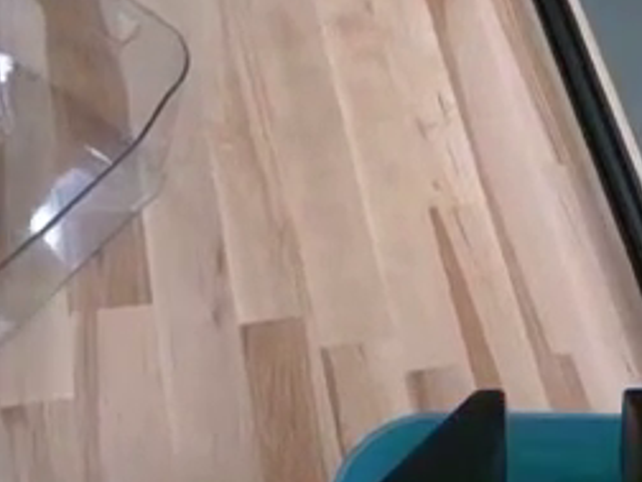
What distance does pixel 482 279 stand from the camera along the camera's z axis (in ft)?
1.78

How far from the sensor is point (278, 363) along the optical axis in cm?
49.2

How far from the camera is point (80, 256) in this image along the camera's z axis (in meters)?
0.51

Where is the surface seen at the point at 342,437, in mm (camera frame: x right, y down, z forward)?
(14, 112, 476)

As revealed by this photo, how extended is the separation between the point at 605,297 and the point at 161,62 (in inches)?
13.26

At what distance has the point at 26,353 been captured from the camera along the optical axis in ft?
1.56

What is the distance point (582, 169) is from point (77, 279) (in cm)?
35.2

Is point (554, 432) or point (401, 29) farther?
point (401, 29)

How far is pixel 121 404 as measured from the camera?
46.8cm

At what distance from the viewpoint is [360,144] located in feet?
1.90

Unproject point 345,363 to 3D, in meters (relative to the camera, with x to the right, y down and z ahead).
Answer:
(0.016, 0.073, 0.498)

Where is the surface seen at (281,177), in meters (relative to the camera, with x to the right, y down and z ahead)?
(-0.022, -0.041, 0.555)

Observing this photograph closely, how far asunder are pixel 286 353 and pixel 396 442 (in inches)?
5.51

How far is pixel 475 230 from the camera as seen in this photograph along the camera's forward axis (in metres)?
0.56

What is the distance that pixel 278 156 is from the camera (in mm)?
562

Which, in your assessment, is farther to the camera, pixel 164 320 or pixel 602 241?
pixel 602 241

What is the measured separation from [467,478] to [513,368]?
1.494 feet

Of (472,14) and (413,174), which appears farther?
(472,14)

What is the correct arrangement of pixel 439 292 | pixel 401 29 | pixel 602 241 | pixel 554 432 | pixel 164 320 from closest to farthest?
pixel 554 432
pixel 164 320
pixel 439 292
pixel 602 241
pixel 401 29

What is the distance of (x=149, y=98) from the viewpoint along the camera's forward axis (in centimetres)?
56.7

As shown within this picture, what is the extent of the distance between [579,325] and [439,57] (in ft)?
0.76

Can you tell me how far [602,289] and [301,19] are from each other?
292mm

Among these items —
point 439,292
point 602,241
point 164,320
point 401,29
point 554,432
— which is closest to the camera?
point 554,432
